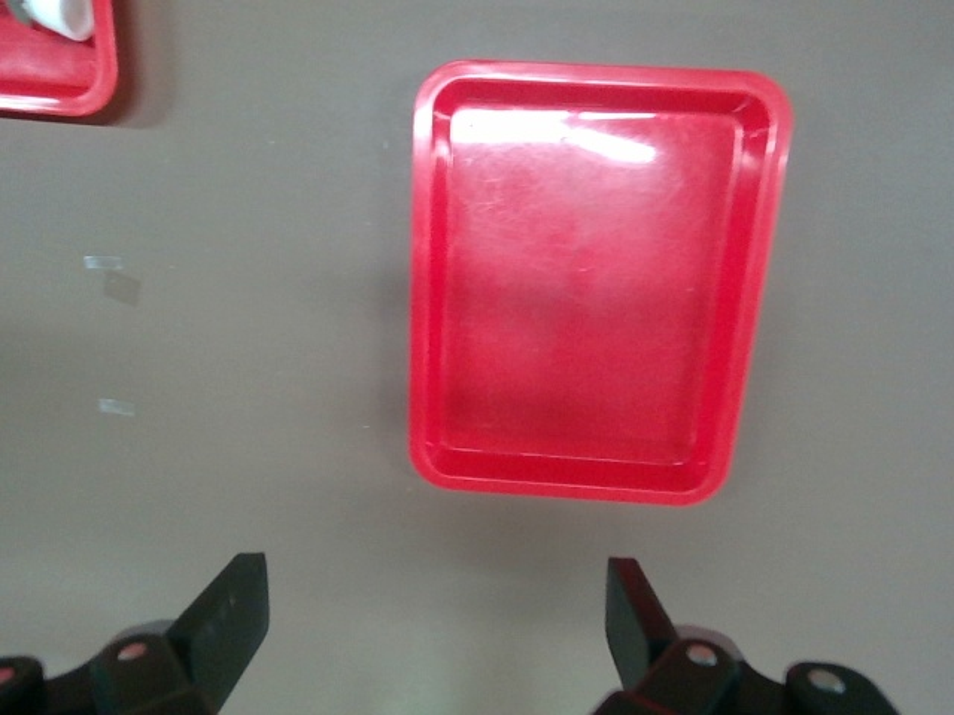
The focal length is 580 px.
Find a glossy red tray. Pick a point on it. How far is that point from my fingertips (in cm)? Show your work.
Where the fingertips would meet: at (442, 569), depth ≈ 16.4 cm
Glossy red tray: at (598, 201), depth ≈ 44.7 cm
Forward = object depth - fingertip depth = 44.7 - 16.4 = 28.3 cm
Right of the fingertips ≈ 10.2 cm
Down from the fingertips ≈ -18.2 cm
Straight-line distance = √(forward² + right² + down²) = √(28.3² + 10.2² + (-18.2)²) = 35.2 cm
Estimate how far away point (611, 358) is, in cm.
48.1
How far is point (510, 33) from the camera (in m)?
0.420
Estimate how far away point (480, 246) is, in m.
0.462
